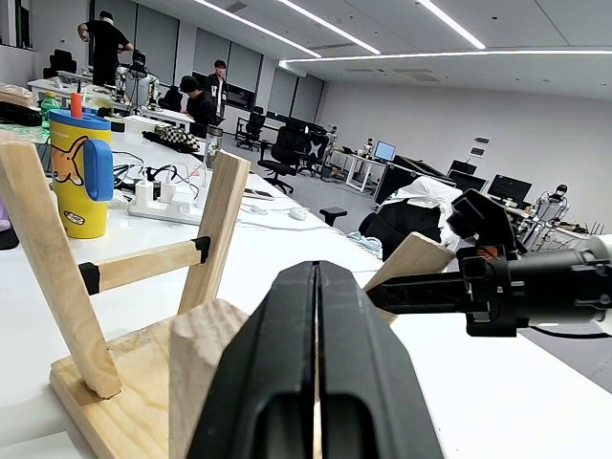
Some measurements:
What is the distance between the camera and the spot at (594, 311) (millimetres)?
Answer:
approximately 175 millimetres
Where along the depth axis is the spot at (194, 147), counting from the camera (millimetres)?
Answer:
approximately 1266 millimetres
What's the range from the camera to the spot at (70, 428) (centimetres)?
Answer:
approximately 23 centimetres
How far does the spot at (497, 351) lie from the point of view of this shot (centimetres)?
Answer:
approximately 54 centimetres
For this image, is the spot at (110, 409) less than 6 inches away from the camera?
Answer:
nope
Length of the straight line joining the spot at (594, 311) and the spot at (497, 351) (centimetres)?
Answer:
approximately 44 centimetres
